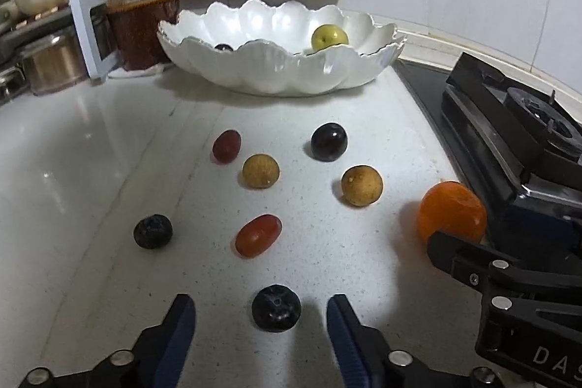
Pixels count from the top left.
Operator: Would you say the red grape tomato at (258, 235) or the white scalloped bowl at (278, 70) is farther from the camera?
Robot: The white scalloped bowl, it's more distant.
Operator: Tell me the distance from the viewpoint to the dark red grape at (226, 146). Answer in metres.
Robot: The depth is 0.21 m.
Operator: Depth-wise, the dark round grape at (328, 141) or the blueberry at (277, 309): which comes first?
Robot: The nearer one is the blueberry.
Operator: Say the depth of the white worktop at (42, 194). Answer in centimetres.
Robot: The depth is 21 cm.
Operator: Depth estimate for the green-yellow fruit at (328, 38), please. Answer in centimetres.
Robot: 31 cm, roughly.
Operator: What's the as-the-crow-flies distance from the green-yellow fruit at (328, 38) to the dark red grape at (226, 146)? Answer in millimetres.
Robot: 227 mm
